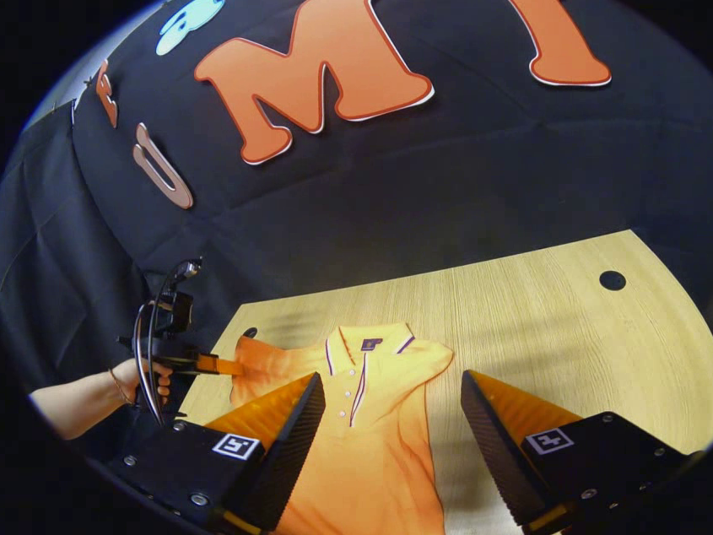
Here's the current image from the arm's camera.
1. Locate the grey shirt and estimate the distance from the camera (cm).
I don't see a grey shirt.
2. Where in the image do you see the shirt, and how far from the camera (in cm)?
(375, 461), 26.6 cm
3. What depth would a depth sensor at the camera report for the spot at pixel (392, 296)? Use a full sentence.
The spot at pixel (392, 296) lies at roughly 56.2 cm from the camera.
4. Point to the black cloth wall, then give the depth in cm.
(434, 191), 42.4 cm
